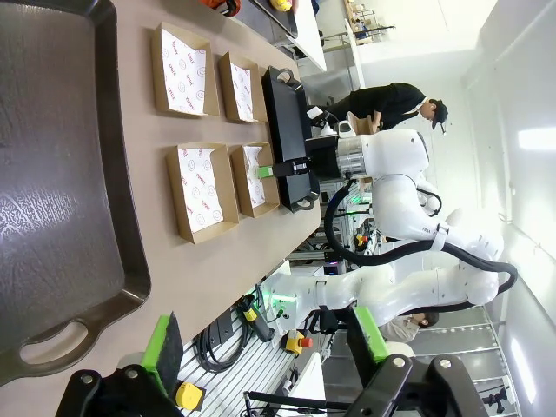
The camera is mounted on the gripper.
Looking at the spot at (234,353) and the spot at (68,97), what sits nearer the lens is the spot at (68,97).
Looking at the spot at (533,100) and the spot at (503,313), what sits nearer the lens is the spot at (533,100).
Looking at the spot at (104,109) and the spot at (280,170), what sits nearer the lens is the spot at (104,109).
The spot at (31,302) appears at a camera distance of 23.2 centimeters.
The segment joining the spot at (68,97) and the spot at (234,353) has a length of 73.4 centimeters.
